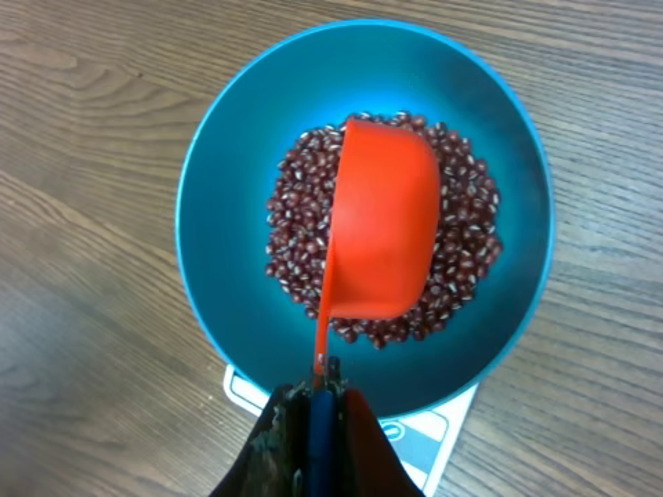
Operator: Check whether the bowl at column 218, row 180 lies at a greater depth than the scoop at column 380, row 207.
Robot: yep
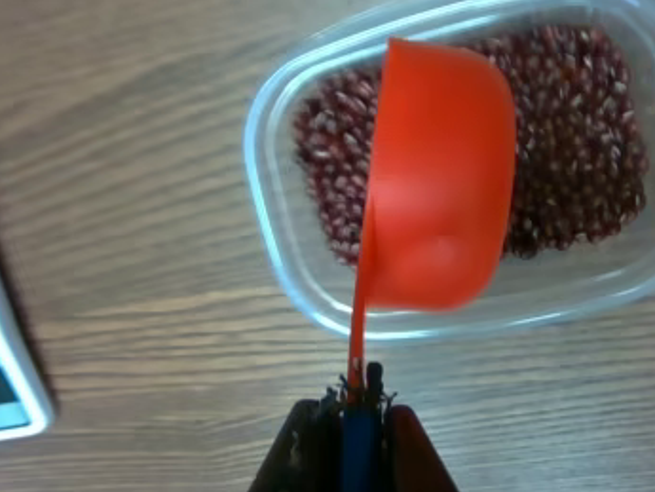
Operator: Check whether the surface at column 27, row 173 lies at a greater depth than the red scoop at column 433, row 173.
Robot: yep
